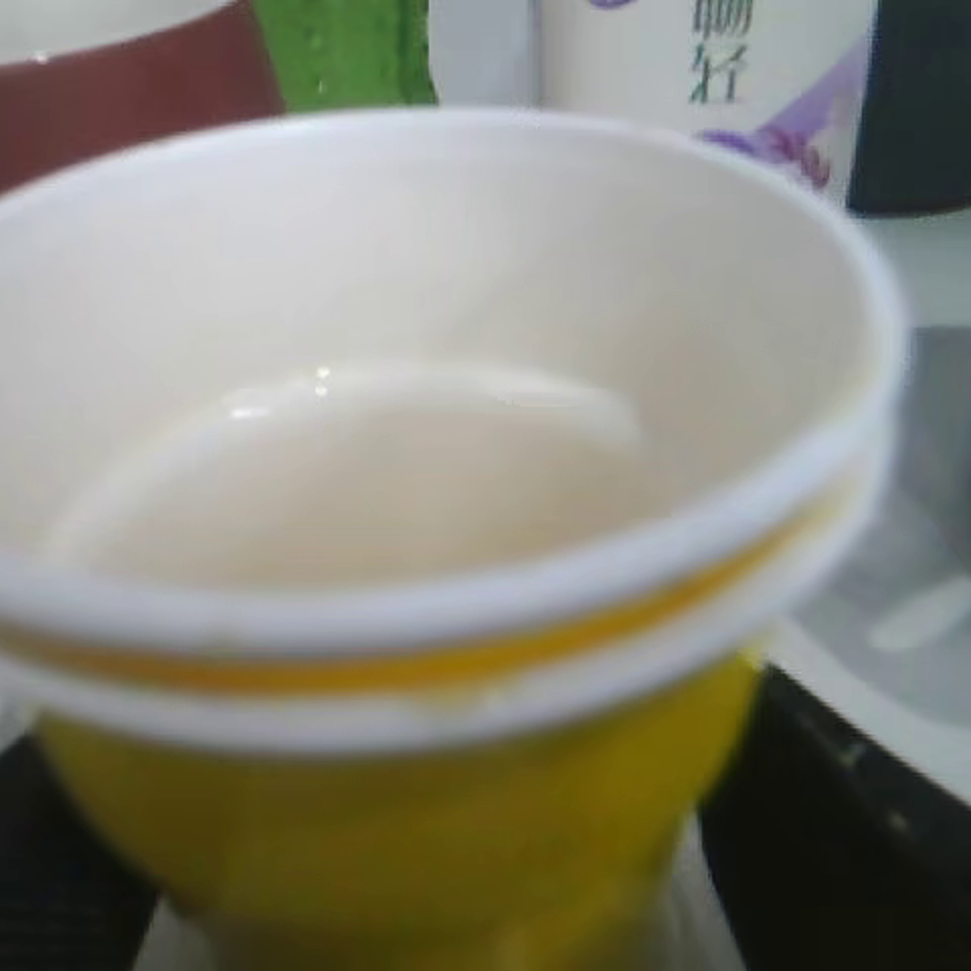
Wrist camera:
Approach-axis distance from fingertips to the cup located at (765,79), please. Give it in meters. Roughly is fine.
Counting only the direction the gripper points, the cup located at (765,79) is ahead of the jaw tips by 0.07 meters.
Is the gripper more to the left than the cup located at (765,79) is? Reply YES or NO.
YES
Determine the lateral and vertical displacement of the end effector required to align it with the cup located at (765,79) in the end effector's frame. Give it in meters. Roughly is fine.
The in-plane displacement from the gripper axis to the cup located at (765,79) amounts to 0.05 meters right and 0.07 meters up.
